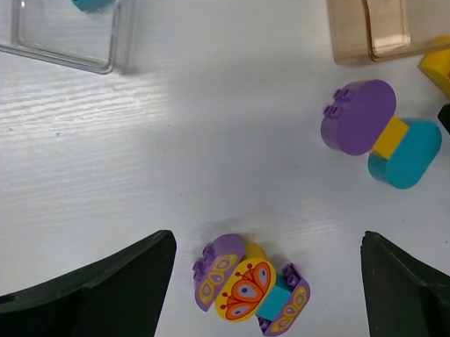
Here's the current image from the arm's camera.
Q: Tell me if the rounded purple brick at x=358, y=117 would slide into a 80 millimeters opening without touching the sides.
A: yes
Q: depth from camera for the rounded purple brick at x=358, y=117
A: 27.1 centimeters
